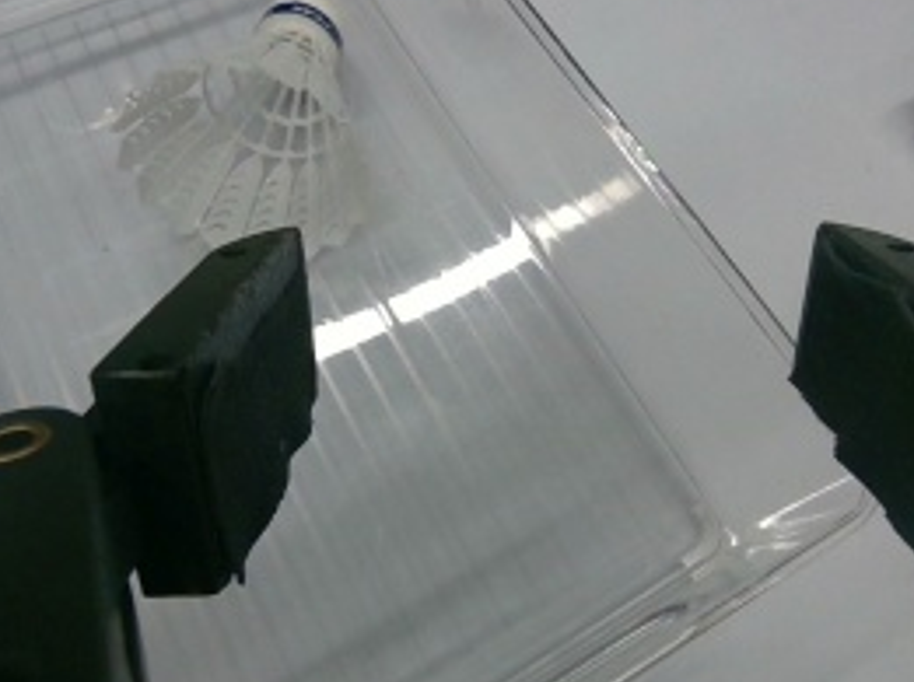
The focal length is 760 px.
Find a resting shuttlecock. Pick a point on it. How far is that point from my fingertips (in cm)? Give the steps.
Where the fingertips would meet: pixel (573, 351), depth ≈ 11.2 cm
Resting shuttlecock: pixel (239, 148), depth ≈ 23.4 cm
Ahead = object depth - fingertip depth = 23.4 - 11.2 = 12.2 cm
Right of the fingertips ≈ -9.2 cm
Down from the fingertips ≈ -5.6 cm
Straight-line distance = √(ahead² + right² + down²) = √(12.2² + (-9.2)² + (-5.6)²) = 16.3 cm
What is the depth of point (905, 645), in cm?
18.9
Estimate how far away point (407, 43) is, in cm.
25.8
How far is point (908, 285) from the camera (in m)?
0.087
